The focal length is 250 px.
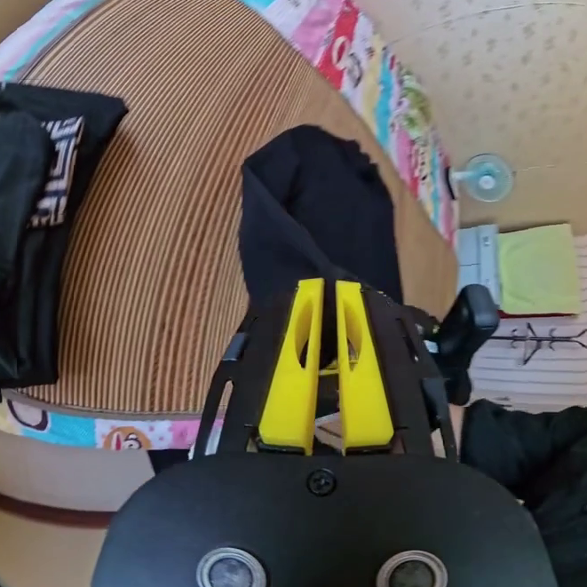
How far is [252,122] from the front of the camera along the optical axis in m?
0.364

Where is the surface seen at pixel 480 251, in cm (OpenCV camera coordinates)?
(172.4, -38.9, 186.7)

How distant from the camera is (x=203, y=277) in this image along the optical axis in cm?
33.0

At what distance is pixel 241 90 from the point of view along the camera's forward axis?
0.342 m

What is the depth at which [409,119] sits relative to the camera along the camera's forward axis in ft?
2.732

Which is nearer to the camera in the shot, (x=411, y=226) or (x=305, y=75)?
(x=305, y=75)

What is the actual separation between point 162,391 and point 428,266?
1014 millimetres

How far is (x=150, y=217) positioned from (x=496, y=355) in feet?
9.124

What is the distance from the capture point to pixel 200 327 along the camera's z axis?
32.6 centimetres

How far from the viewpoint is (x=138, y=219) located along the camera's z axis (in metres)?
0.269

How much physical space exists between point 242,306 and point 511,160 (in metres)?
1.926

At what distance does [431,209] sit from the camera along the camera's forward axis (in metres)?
1.000

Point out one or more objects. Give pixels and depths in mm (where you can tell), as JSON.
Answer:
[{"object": "dark peak", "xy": [321, 208]}, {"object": "small fan", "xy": [486, 177], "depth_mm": 1072}]

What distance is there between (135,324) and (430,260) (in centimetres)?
105.5

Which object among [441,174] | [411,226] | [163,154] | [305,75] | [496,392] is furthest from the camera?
[496,392]

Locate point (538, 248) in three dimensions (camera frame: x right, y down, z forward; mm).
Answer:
(2286, -426, 1581)

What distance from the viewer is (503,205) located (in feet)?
5.119

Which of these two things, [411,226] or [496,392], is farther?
[496,392]
